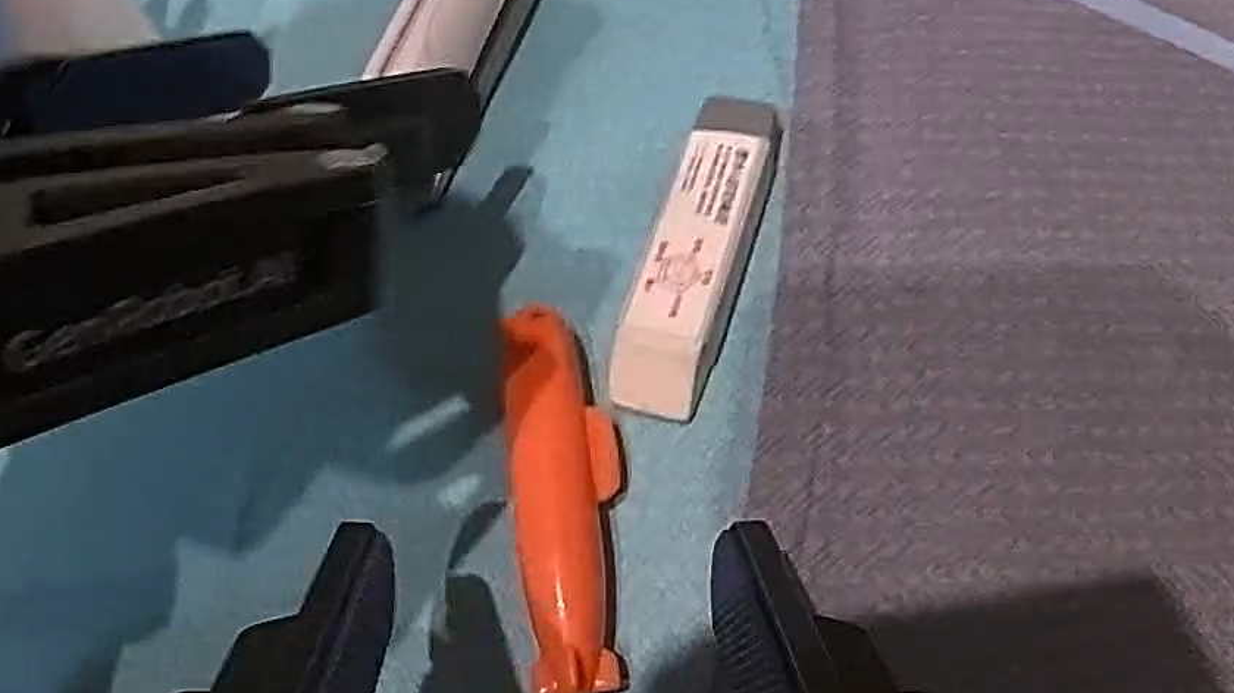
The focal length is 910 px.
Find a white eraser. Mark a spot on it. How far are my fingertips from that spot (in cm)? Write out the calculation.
Where the fingertips would meet: at (562, 560), depth: about 12.9 cm
White eraser: at (673, 325), depth: about 15.0 cm
Forward = object depth - fingertip depth = 15.0 - 12.9 = 2.1 cm
Right of the fingertips: about 1.9 cm
Down from the fingertips: about -3.4 cm
Total distance = sqrt(forward^2 + right^2 + down^2) = sqrt(2.1^2 + 1.9^2 + (-3.4)^2) = 4.4 cm
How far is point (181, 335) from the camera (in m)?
0.088
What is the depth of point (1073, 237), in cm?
14.7
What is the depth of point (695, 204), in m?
0.162
